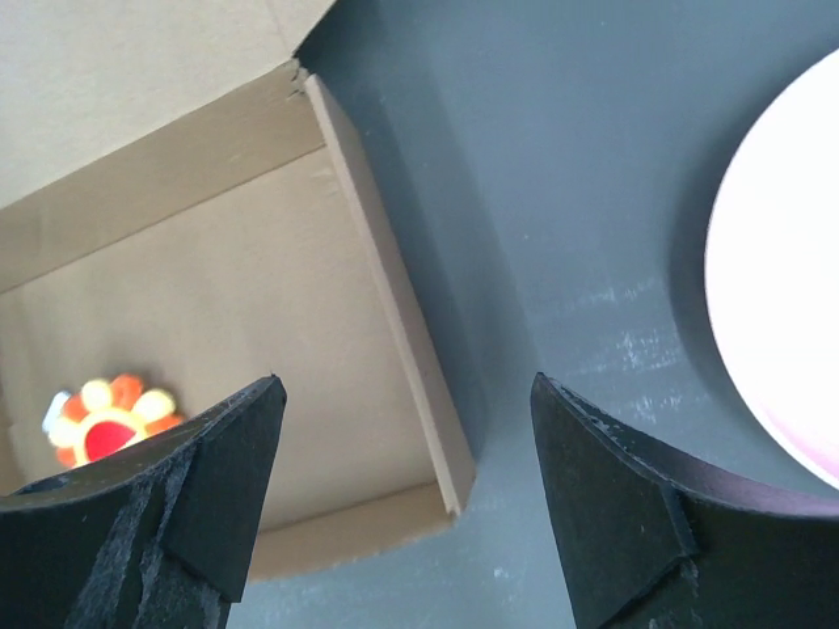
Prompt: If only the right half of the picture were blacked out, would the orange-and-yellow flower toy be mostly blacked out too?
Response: No.

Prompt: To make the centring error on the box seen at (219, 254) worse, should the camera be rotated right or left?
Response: Right.

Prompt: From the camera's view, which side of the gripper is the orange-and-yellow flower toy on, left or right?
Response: Left.

